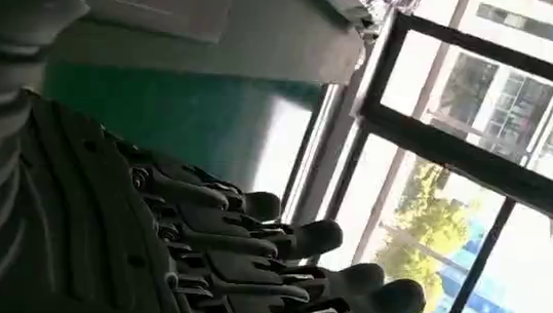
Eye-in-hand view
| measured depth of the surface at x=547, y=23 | 2.11 m |
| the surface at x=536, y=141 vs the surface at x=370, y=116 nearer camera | the surface at x=536, y=141 |
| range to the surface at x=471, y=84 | 2.32 m |
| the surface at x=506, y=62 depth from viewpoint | 2.21 m |
